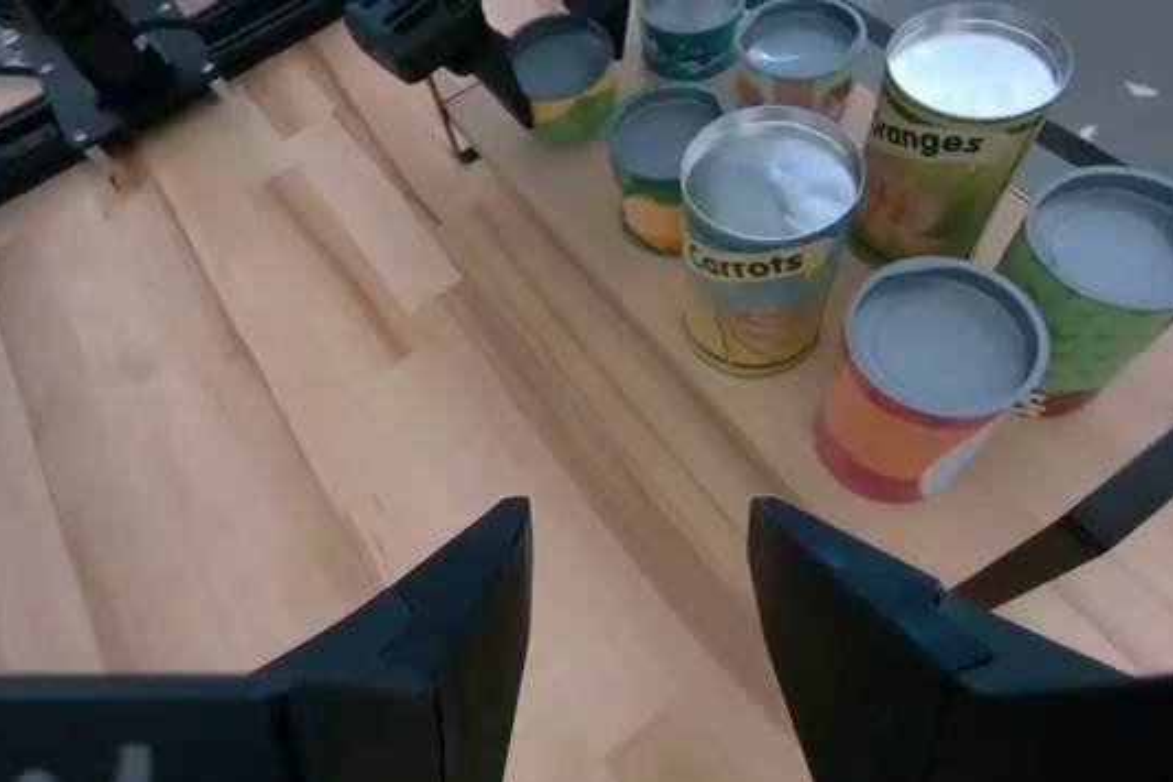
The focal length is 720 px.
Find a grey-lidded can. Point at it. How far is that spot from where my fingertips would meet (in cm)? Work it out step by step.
Where the fingertips would meet: pixel (653, 523), depth ~ 10.9 cm
Grey-lidded can: pixel (976, 78), depth ~ 28.3 cm
Forward = object depth - fingertip depth = 28.3 - 10.9 = 17.4 cm
Right of the fingertips ~ 14.5 cm
Down from the fingertips ~ -14.6 cm
Straight-line distance = sqrt(forward**2 + right**2 + down**2) = sqrt(17.4**2 + 14.5**2 + (-14.6)**2) = 26.9 cm
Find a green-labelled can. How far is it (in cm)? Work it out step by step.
Position in the image: (1123, 254)
Edges: (1030, 210), (1148, 345)
Size in pixels = sqrt((1148 - 1030)**2 + (345 - 210)**2) = 179 px
Actual size ~ 6.3 cm
Depth = focal length * actual size / size in pixels = 720 * 6.3 / 179 = 25.3 cm
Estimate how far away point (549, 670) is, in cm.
33.9
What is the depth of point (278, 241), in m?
0.493
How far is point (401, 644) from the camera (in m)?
0.063
